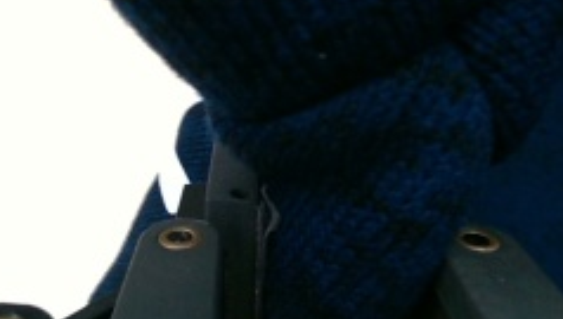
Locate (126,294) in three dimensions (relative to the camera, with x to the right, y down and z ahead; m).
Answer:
(-0.019, 0.016, 0.062)

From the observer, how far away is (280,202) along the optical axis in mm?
75

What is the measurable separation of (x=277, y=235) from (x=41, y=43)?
0.694 feet

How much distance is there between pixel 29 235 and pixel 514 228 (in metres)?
0.161

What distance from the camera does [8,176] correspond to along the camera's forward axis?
0.652ft

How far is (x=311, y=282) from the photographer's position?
7.4 centimetres

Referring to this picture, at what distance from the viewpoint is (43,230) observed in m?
0.182

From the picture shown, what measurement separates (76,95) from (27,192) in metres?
0.048

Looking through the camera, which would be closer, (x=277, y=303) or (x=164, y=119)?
(x=277, y=303)

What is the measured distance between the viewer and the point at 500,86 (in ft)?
0.202

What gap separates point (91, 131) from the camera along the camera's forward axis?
0.204m

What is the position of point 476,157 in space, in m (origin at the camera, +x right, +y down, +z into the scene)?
(0.024, 0.000, 0.064)

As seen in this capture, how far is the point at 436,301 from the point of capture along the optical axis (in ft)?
0.252

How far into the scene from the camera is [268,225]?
77 millimetres

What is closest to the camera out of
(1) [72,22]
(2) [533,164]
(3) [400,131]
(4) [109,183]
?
(3) [400,131]

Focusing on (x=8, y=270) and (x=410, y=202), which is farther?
(x=8, y=270)

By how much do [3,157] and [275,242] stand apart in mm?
172

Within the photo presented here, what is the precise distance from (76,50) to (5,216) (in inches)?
3.34

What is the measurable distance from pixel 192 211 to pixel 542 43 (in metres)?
0.058

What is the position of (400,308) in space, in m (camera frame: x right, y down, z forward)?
(0.017, 0.021, 0.075)

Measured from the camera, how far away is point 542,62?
6.1 cm

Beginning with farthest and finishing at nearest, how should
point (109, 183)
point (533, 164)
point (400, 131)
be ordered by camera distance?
point (109, 183), point (533, 164), point (400, 131)

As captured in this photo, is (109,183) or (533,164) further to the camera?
(109,183)
